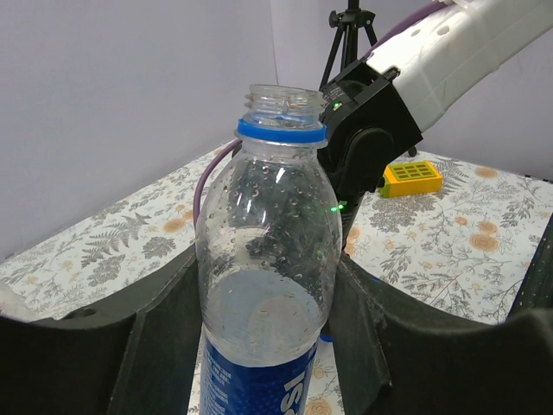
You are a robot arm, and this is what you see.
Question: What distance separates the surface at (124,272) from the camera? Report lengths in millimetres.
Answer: Somewhere near 559 millimetres.

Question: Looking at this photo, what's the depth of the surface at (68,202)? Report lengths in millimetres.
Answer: 677 millimetres.

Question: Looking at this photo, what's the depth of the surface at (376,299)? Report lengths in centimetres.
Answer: Roughly 8.6 centimetres.

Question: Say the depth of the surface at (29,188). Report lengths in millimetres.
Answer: Estimated at 618 millimetres.

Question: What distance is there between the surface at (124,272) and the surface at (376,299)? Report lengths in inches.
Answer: It comes to 21.6 inches.

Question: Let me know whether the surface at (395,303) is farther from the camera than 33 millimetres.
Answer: Yes.

